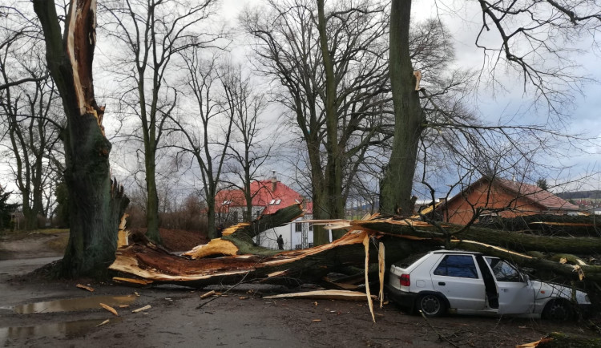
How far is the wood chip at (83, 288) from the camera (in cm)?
939.1
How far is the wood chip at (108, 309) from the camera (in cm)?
753.3
